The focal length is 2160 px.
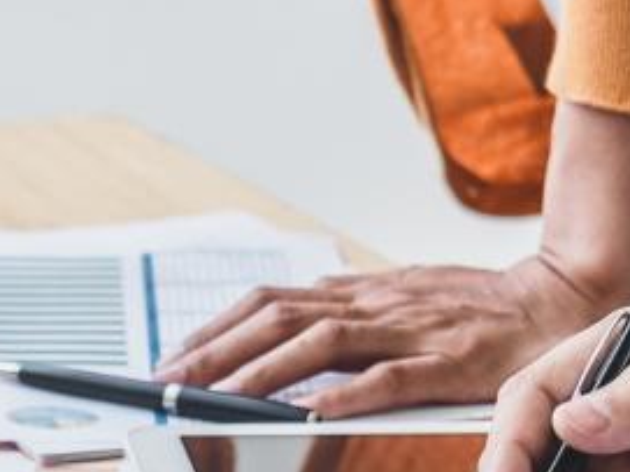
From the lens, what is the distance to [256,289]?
3.67 ft

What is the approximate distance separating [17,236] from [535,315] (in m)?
0.40

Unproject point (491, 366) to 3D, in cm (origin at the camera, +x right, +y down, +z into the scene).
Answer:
(8, 6, 107)

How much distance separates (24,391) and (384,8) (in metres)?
0.45

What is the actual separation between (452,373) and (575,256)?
99 millimetres

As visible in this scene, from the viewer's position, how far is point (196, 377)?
1.06 metres

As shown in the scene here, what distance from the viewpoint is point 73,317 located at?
1.19 metres

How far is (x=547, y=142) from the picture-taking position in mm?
1441

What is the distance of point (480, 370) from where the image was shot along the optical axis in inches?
41.9

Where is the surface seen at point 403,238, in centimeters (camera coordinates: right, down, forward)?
(12, 0, 293)

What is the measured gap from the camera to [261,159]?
2.80 meters

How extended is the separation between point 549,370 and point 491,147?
61cm

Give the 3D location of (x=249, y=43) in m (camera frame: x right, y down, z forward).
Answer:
(-0.08, -0.24, 2.73)

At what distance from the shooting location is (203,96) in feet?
8.98

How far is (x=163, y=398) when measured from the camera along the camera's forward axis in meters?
1.03

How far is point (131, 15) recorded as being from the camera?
8.76 feet

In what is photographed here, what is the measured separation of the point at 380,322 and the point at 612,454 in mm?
238
